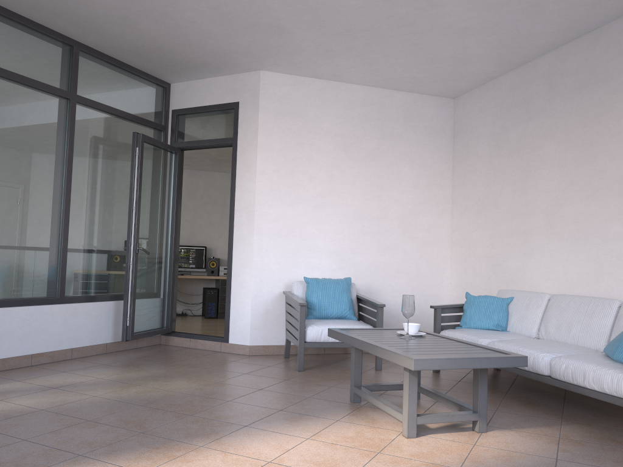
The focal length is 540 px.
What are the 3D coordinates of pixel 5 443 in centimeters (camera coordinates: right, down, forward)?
(-151, 104, 266)

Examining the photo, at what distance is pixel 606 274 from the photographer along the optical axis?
4.13 metres

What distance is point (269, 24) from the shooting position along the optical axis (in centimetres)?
446

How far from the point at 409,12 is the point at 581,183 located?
1.96 metres

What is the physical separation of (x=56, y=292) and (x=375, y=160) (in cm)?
344

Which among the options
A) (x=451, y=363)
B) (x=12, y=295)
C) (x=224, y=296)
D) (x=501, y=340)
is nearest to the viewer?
(x=451, y=363)

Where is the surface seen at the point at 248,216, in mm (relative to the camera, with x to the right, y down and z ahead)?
(-640, -170, 5487)

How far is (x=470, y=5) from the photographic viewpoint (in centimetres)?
402

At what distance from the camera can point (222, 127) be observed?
18.8ft

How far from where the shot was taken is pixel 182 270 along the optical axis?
9.89m

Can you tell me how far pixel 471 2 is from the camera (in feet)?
13.0

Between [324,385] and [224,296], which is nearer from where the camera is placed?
[324,385]

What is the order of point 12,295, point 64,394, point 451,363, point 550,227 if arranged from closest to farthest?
point 451,363, point 64,394, point 12,295, point 550,227

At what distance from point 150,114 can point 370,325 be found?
3.24 meters

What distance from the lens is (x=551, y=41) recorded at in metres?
4.60

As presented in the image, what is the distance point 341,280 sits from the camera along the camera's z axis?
17.4 feet

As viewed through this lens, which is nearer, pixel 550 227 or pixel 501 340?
pixel 501 340

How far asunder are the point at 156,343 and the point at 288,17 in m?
3.61

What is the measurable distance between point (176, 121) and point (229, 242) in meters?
1.57

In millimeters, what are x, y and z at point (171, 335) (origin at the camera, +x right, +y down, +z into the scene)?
(-1508, 1100, 5825)

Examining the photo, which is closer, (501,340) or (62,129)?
(501,340)

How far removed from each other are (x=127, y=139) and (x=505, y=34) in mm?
3720

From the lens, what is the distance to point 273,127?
5.56 metres
